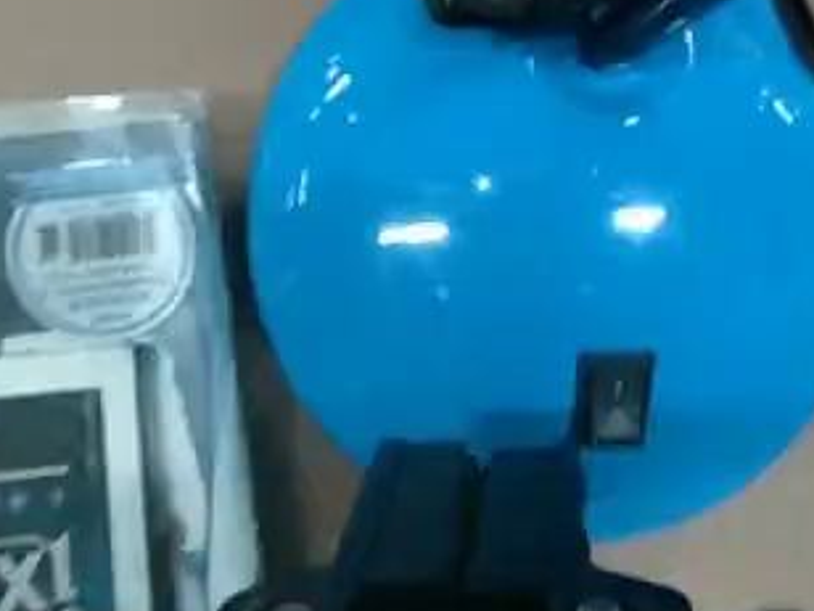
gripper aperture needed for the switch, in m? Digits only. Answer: 0.014
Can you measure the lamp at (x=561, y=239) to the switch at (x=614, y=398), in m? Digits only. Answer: 0.040
